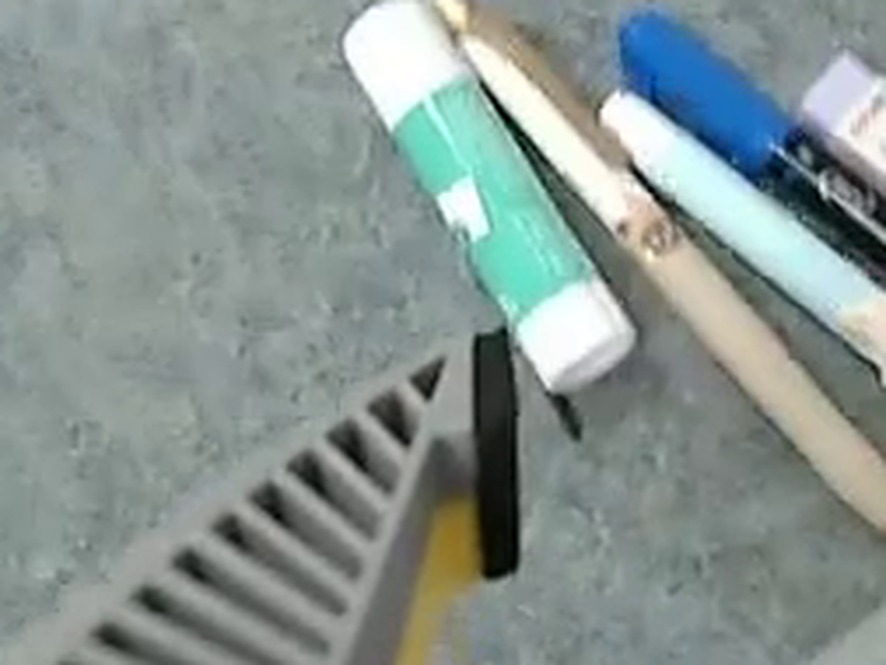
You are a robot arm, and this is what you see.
Prompt: Leave the rightmost of the two items and take the other. Which one gets taken, the beige pen located at (530, 92) or the dark blue pen located at (670, 64)?
Response: The beige pen.

Prompt: An arrow drawn on the photo from the dark blue pen located at (670, 64) to the beige pen located at (530, 92) points which way horizontally, right or left?
Response: Left.

